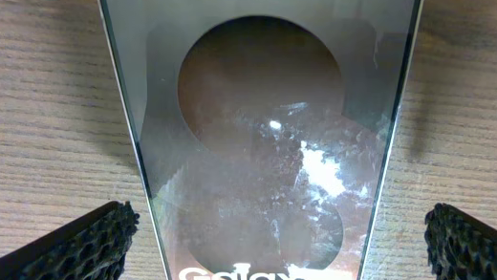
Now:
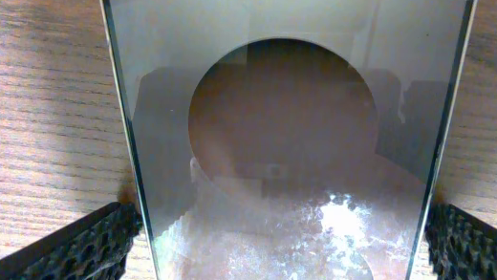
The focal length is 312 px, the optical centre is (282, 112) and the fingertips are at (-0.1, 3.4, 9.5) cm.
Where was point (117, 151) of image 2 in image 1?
[114, 117]
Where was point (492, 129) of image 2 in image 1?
[446, 95]
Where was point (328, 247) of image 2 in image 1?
[303, 197]
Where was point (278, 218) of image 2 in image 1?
[259, 173]
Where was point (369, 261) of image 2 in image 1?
[338, 208]
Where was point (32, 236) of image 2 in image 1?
[40, 193]
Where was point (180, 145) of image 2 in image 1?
[171, 111]
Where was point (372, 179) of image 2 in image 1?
[339, 137]
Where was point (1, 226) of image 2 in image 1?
[11, 185]
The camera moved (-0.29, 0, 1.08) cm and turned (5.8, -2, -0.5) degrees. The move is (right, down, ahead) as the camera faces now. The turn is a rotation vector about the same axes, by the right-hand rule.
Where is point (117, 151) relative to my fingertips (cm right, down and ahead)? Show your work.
Match in image 1: (114, 117)
Lens distortion: small, but there's too little parallax to triangulate reliably
Estimated depth ≈ 8.6 cm
Right of the camera = (x - centre x) · depth / focal length = (117 - 282) · 8.6 / 312 = -4.5 cm
Down from the camera = (y - centre y) · depth / focal length = (151 - 112) · 8.6 / 312 = 1.1 cm
From the fingertips = (right, down, depth) - fingertips = (-4.5, 1.1, 8.6) - (-0.1, 3.4, 9.5) = (-4.4, -2.3, -0.9) cm
If I closed now, would that point be between the fingertips? no
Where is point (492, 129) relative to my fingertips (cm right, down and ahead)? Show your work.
Match in image 1: (446, 95)
Lens distortion: small
With the camera's turn undone = (446, 95) rotated by (-5.8, 2, 0.5) degrees = (460, 128)
Parallax in x = 460 - 492 = -32 px
Pixels from centre = 460 - 282 = 178 px
Depth = (focal length · move right - pixels from centre · move ahead) / parallax = (312 · (-0.29) - 178 · 1.08) / (-32) = (-90.48 - 192.24) / (-32) = -282.72 / (-32) = 8.8 cm
Right of the camera = (x - centre x) · depth / focal length = (492 - 282) · 8.8 / 312 = 5.9 cm
Down from the camera = (y - centre y) · depth / focal length = (129 - 112) · 8.8 / 312 = 0.5 cm
From the fingertips = (right, down, depth) - fingertips = (5.9, 0.5, 8.8) - (-0.1, 3.4, 9.5) = (6.0, -2.9, -0.7) cm
If I closed now, would that point be between the fingertips? no
